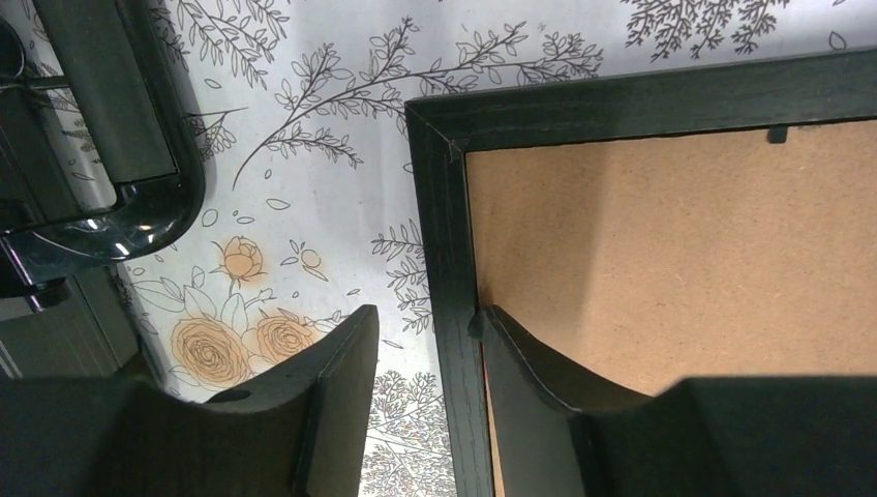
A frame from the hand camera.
- Depth estimate for the patterned cloth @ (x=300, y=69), please.
A) 13.9 centimetres
B) 6.8 centimetres
C) 3.4 centimetres
D) 1.7 centimetres
- A
- pointing line of jaws within 3 centimetres of the patterned cloth
A) Yes
B) No
- B
